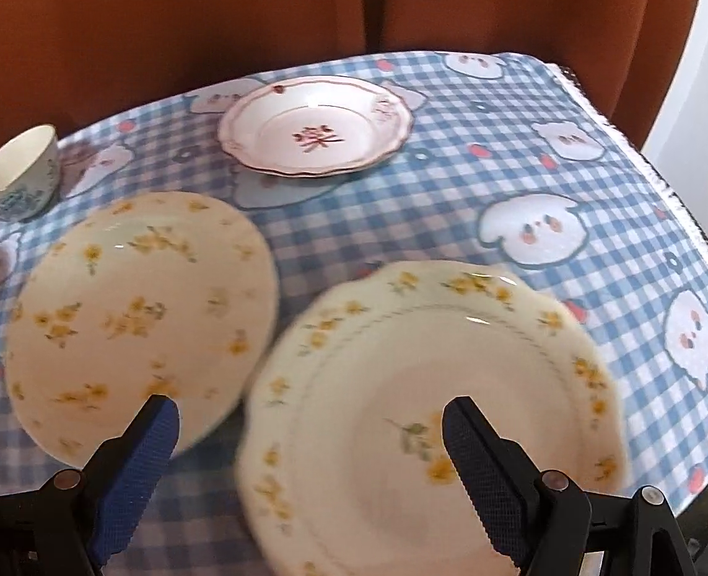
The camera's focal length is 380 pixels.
Say the depth of the spot at x=401, y=81.
Answer:
~43.5 centimetres.
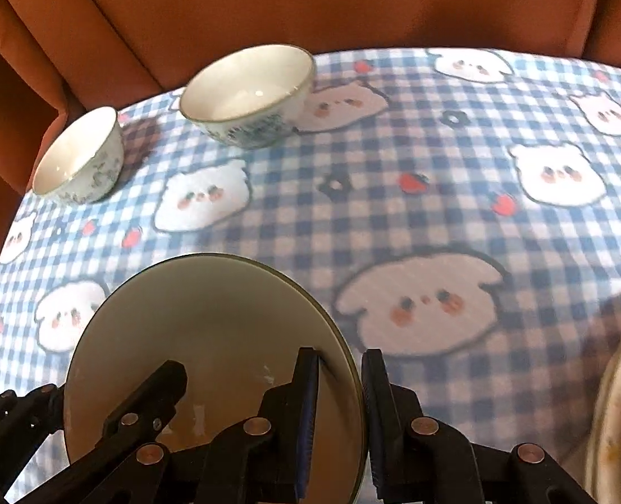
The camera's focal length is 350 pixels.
Say the depth of the spot at x=377, y=205.
Answer:
~27.3 centimetres.
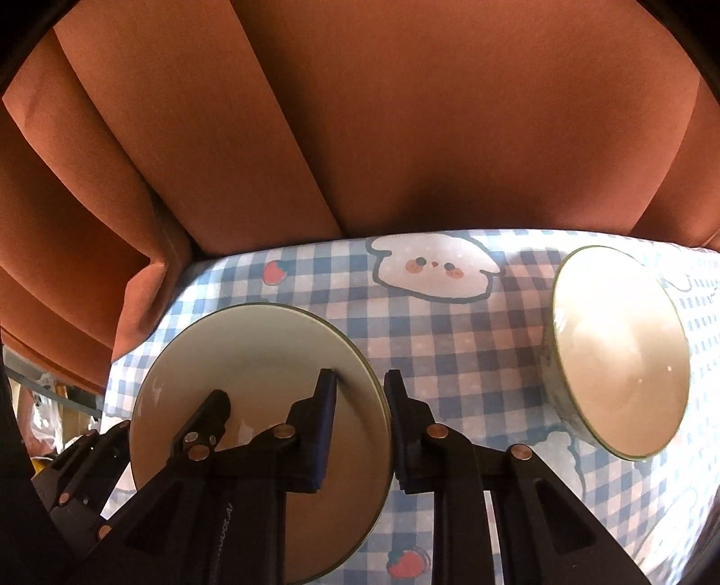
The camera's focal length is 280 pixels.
Say the depth of the spot at x=230, y=393.
Answer:
~12.9 centimetres.
